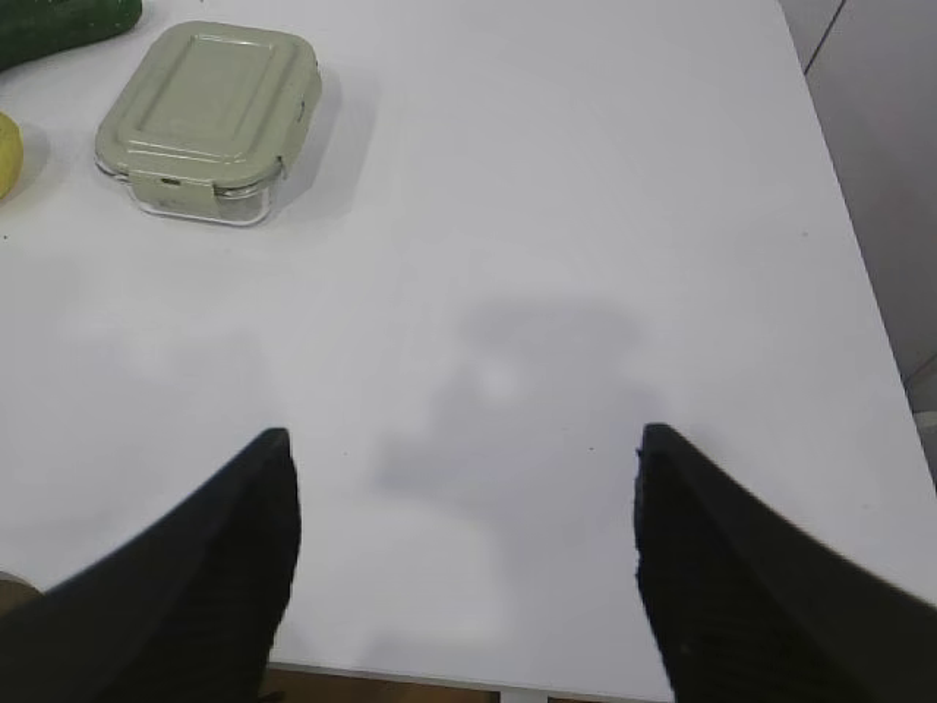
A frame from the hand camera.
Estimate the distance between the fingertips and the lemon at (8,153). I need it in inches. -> 16.4
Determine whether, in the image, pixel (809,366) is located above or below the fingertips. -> above
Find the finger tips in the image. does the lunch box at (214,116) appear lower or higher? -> higher
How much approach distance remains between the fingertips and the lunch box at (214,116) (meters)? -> 0.325
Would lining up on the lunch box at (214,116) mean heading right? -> no
